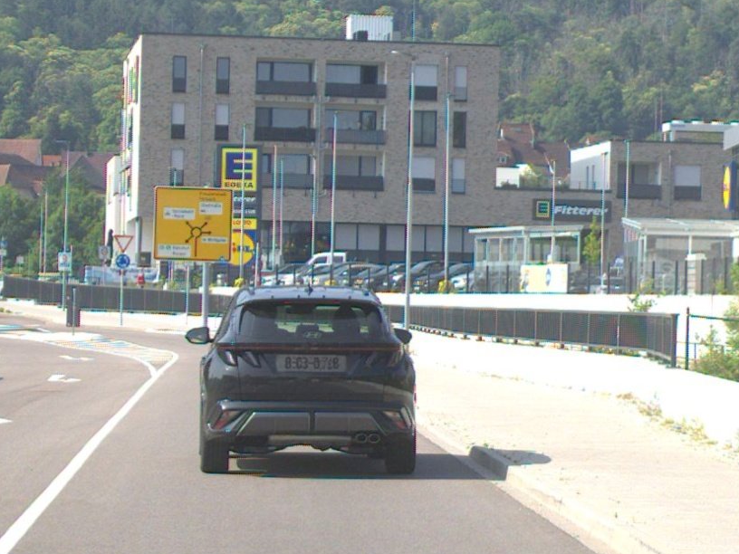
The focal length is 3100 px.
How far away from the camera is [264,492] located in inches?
935

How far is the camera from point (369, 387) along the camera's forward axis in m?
25.9

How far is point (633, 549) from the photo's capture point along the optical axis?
1883cm

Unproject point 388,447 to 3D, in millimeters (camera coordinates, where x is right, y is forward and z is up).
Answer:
(170, 26641, -1454)

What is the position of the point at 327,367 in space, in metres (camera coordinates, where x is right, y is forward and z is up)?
(-0.35, 25.72, -0.74)

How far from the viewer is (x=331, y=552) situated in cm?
1842

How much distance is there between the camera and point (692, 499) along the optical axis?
21400 mm

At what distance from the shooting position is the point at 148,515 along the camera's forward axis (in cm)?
2130

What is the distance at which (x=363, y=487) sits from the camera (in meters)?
24.5

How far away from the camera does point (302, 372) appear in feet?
84.5

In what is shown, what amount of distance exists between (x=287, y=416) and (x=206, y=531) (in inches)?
238

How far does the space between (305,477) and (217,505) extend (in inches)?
142

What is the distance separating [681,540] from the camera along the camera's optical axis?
59.0 ft

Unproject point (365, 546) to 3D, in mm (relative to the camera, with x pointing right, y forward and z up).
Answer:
(-23, 18819, -1627)
